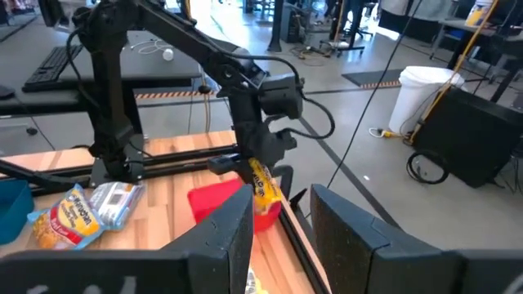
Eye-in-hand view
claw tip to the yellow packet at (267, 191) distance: 16.6 in
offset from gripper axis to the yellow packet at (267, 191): right: 0.2 in; down: 8.2 in
